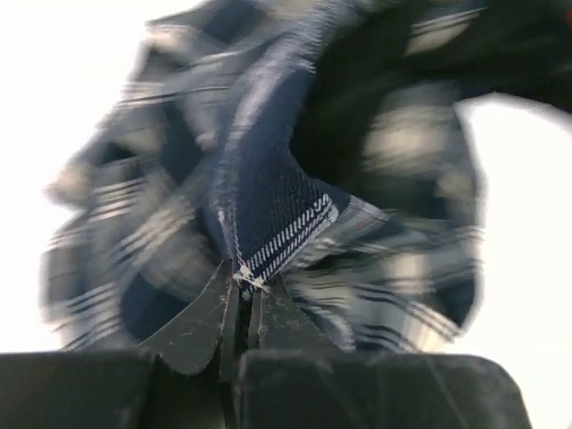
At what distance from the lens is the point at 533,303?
43.3cm

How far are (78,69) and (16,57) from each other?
0.054m

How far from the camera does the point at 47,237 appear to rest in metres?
0.370

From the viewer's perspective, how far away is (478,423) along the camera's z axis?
0.101ft

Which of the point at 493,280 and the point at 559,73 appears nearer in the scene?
the point at 559,73

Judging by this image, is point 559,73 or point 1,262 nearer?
point 559,73

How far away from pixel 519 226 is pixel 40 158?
0.450 m

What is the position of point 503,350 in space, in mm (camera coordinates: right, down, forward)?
(207, 130, 424)

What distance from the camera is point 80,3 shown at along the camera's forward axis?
391 millimetres

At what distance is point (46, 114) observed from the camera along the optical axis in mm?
378

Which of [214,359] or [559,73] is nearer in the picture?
[214,359]

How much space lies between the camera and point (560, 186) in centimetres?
44.8

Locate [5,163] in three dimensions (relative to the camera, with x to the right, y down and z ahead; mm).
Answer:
(-243, -44, 369)

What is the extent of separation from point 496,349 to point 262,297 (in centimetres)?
39.3

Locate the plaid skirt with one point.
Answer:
(265, 169)

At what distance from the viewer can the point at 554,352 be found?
43.2cm

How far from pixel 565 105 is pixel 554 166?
0.257m

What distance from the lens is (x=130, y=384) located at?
3.4 cm
